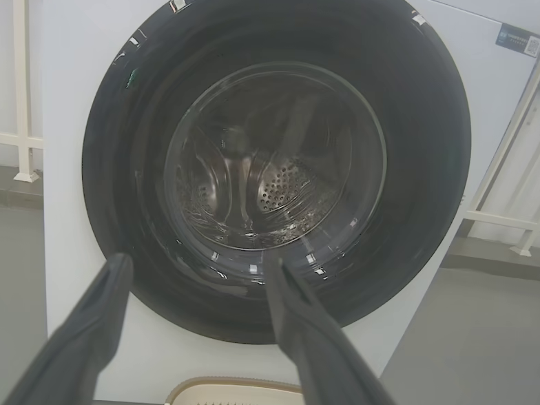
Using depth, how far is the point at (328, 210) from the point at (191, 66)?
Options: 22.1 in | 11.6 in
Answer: 11.6 in
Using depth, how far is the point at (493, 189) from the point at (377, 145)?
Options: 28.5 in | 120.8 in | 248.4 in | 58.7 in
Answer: 58.7 in
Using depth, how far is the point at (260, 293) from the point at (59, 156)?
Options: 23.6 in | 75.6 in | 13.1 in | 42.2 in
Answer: 13.1 in
